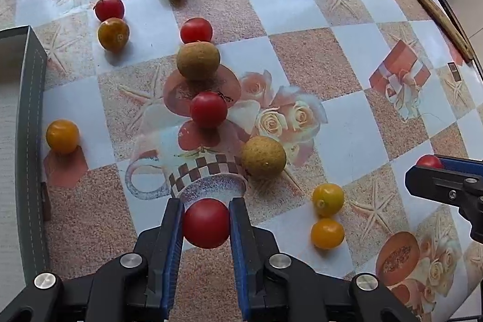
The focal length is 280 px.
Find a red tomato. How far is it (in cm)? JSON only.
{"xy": [206, 223], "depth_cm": 10.9}
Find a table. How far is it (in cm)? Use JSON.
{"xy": [296, 59], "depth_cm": 20.8}
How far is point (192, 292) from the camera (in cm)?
15.3
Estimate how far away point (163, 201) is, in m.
0.167
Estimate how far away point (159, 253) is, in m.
0.084
